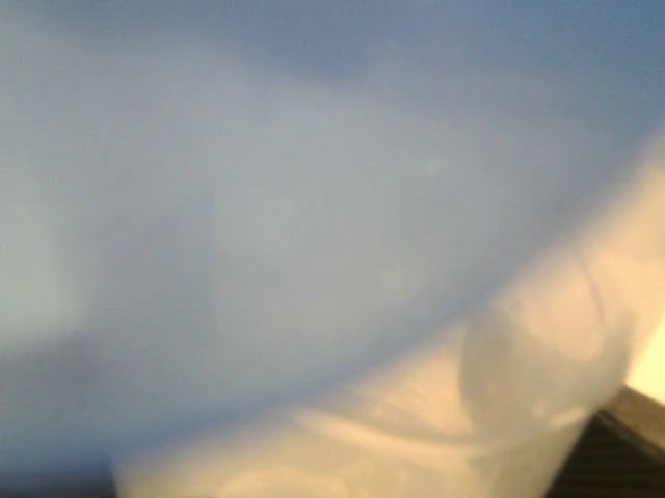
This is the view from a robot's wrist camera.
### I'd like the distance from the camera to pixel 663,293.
268 mm

